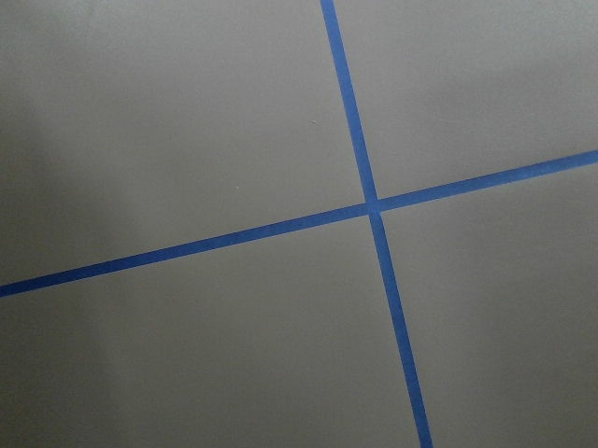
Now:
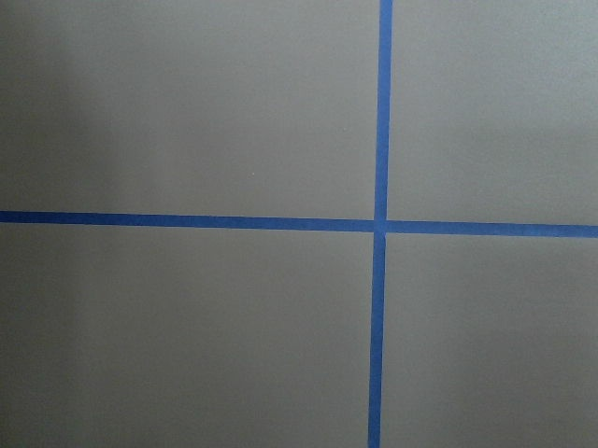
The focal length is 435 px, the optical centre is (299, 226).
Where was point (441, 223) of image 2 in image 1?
[432, 189]
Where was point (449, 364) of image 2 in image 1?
[476, 325]
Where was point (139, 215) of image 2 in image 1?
[138, 255]
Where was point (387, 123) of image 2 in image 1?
[354, 105]
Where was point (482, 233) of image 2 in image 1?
[475, 188]
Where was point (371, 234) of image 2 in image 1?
[366, 217]
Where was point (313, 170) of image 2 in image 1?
[294, 169]
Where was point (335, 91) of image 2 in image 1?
[296, 87]
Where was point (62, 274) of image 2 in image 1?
[80, 331]
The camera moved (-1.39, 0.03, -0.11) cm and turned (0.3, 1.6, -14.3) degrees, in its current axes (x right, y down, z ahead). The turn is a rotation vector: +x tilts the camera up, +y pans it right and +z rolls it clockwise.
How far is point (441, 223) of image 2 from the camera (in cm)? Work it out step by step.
Same point in image 1: (432, 189)
Lens distortion: small
With the camera's turn undone = (432, 189) rotated by (-0.3, -1.6, 14.3) degrees = (424, 224)
Parallax in x = 424 − 441 = -17 px
Pixels from centre = 424 − 299 = 125 px
Depth = (focal length × move right − pixels from centre × move ahead) / parallax = (435 × (-1.39) − 125 × (-0.11)) / (-17) = (-604.65 − (-13.75)) / (-17) = -590.9 / (-17) = 34.8 cm
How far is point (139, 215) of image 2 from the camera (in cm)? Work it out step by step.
Same point in image 1: (138, 255)
Lens distortion: small
With the camera's turn undone = (138, 255) rotated by (-0.3, -1.6, 14.3) degrees = (122, 215)
Parallax in x = 122 − 139 = -17 px
Pixels from centre = 122 − 299 = -177 px
Depth = (focal length × move right − pixels from centre × move ahead) / parallax = (435 × (-1.39) − (-177) × (-0.11)) / (-17) = (-604.65 − 19.47) / (-17) = -624.12 / (-17) = 36.7 cm
